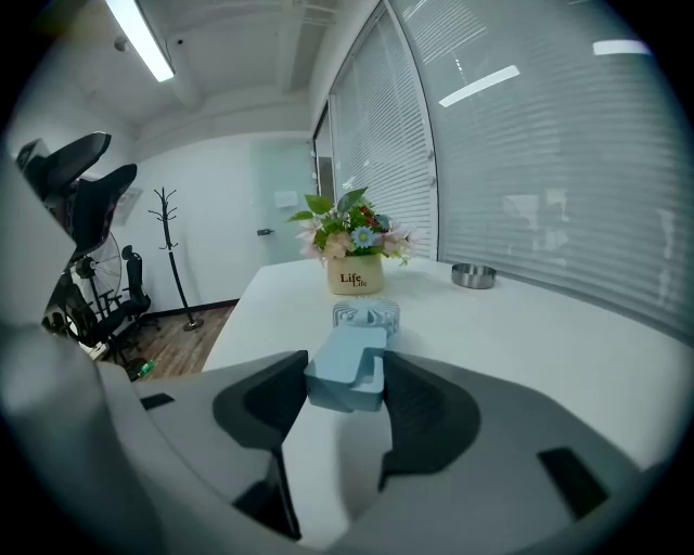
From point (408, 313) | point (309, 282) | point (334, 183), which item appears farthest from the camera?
point (334, 183)

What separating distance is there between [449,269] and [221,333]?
0.553 metres

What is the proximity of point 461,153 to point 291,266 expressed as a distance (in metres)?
0.733

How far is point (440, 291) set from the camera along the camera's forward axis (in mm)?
303

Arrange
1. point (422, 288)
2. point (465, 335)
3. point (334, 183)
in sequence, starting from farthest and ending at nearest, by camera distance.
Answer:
point (334, 183) → point (422, 288) → point (465, 335)

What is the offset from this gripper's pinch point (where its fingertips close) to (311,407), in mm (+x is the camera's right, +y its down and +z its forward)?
(-24, 61, 7)

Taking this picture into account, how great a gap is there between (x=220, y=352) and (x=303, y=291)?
21.9 cm

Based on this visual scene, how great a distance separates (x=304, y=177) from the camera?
200.6 cm

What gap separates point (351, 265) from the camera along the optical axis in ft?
1.010

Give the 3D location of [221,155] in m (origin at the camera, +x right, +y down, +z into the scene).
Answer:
(-1.694, -1.565, 1.560)

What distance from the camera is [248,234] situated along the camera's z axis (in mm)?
1935

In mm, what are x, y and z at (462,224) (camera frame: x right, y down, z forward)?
(358, -151, 443)

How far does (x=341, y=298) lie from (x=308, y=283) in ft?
0.470

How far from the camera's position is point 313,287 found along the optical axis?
385mm

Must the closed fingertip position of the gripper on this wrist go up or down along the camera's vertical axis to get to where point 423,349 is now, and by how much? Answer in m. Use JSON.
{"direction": "down", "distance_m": 0.033}

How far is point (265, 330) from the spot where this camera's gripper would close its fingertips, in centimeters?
16.9

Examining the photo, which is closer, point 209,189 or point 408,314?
point 408,314

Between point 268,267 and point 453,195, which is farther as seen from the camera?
point 268,267

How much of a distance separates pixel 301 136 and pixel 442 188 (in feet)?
7.804

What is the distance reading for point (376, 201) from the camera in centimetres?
86.4

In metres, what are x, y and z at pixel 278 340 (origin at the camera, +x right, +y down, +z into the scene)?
(-0.094, 0.091, 0.198)

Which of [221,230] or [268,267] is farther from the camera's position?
[221,230]

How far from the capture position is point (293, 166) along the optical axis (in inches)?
75.69

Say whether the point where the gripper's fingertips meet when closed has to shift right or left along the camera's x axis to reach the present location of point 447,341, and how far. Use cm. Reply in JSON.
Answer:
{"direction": "right", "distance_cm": 12.3}

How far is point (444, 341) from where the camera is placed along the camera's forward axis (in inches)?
6.63

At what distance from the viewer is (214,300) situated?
194.8 cm

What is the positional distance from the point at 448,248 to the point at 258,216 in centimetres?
218.6
